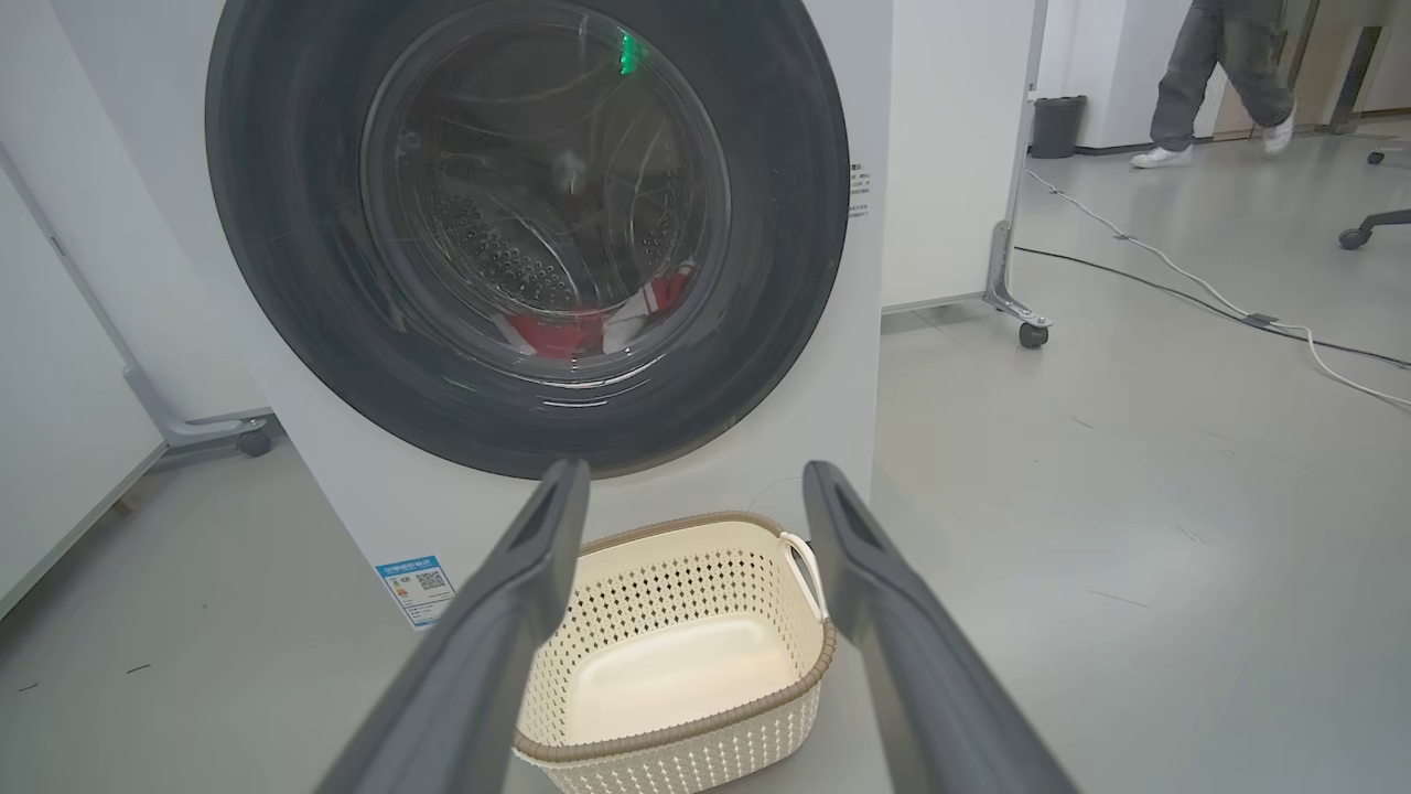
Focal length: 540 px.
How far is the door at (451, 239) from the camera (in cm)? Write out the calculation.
Physical span ≈ 47.0 cm
Endpoints: (227, 239), (843, 239)
Span in pixels = 843 - 227 = 616 px
Depth = focal length × physical span / span in pixels = 540 × 47.0 / 616 = 41.2 cm
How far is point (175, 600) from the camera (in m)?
0.77
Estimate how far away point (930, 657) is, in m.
0.07
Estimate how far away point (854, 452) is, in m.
0.62
